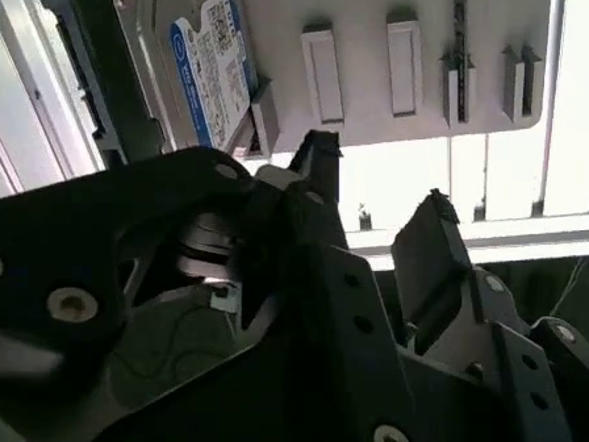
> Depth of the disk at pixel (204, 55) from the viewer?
Estimated at 221 millimetres.
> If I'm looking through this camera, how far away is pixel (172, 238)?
Its depth is about 103 millimetres.
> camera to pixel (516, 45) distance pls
That's 285 millimetres.
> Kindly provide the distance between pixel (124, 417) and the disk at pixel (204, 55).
Straight line: 184 millimetres.
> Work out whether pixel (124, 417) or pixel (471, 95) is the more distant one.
That would be pixel (471, 95).
